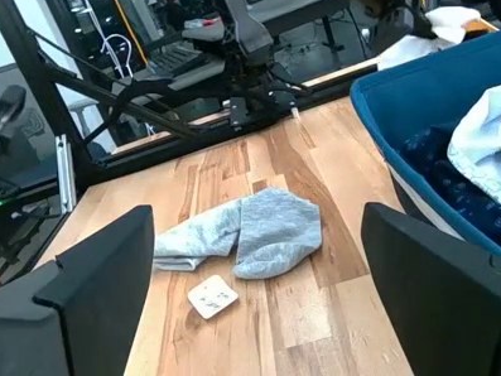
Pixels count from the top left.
gripper-frame up/down to the cloth at (266, 222): 16.1 cm down
the cloth at (266, 222) along-axis offset from fingertips: 27.0 cm
